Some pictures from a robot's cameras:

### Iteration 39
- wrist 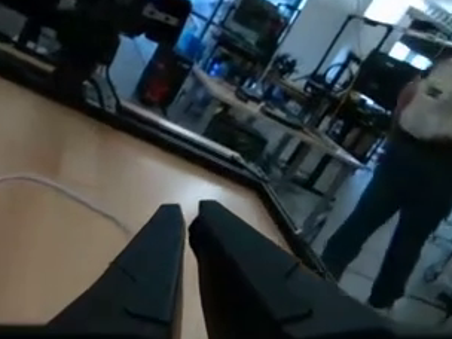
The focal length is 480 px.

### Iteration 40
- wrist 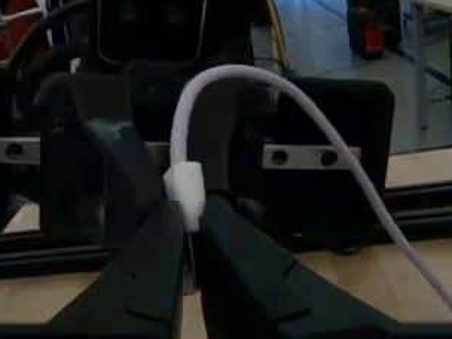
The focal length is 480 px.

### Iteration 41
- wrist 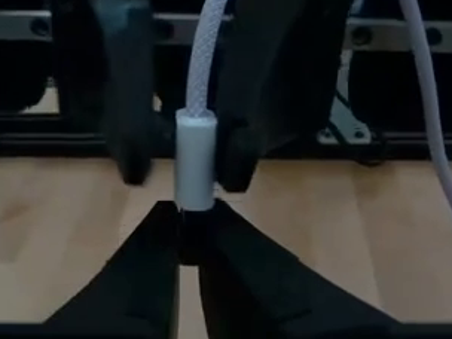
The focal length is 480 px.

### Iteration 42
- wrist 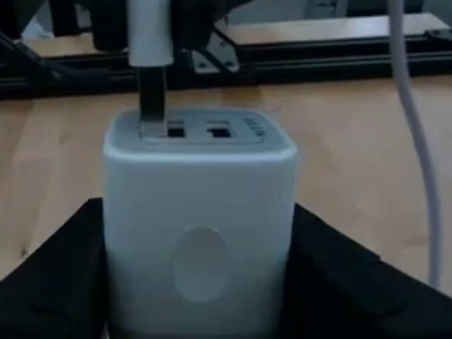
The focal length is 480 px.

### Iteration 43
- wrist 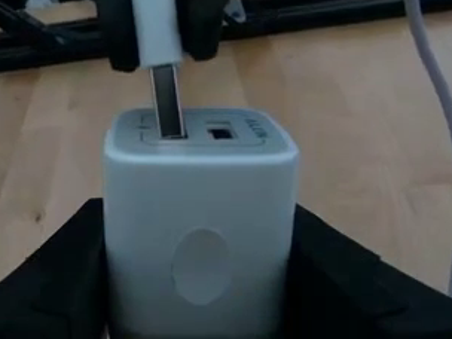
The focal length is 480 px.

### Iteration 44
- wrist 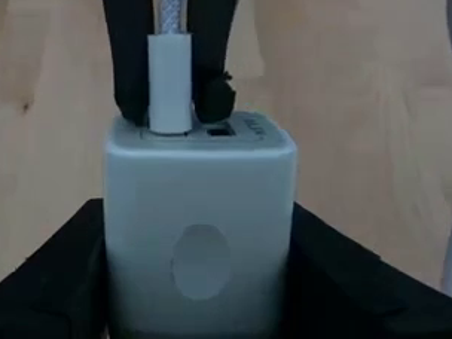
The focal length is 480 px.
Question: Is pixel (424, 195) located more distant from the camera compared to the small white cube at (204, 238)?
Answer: Yes.

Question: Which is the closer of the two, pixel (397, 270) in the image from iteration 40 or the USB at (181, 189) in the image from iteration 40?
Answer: The USB at (181, 189) in the image from iteration 40.

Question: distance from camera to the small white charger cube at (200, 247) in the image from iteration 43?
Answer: Approx. 0.08 meters.

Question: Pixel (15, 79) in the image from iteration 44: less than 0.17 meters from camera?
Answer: No.

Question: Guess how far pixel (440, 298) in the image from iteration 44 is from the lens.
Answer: Approx. 0.07 meters.

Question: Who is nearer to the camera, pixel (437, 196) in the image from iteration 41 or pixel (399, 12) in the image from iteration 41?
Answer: Pixel (399, 12) in the image from iteration 41.

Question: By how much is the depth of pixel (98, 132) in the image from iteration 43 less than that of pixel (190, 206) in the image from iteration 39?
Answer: 0.21 meters.

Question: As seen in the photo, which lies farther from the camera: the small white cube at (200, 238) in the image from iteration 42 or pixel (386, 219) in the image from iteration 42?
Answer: Pixel (386, 219) in the image from iteration 42.

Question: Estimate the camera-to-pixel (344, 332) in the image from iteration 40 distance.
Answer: Approx. 0.05 meters.

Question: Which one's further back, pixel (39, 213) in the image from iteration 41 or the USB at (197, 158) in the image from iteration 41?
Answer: Pixel (39, 213) in the image from iteration 41.

